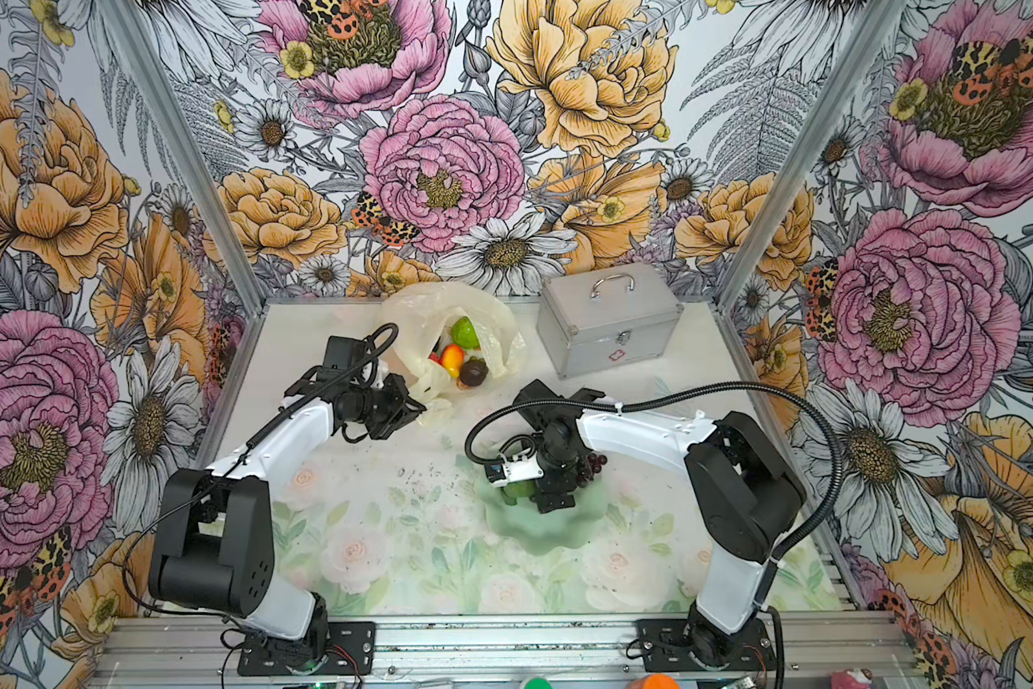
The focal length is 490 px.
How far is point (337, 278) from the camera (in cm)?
124.7
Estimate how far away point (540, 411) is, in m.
0.758
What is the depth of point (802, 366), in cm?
100.8
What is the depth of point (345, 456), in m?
0.968
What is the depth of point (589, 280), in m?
1.029
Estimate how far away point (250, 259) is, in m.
1.194
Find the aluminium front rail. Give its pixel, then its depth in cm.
(433, 649), 76.4 cm
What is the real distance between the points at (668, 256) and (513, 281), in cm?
38.3
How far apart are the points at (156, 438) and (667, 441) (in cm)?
85.7
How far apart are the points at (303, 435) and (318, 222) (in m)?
0.679
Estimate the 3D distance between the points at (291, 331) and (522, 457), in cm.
67.9
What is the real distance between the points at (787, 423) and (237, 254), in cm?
128.1
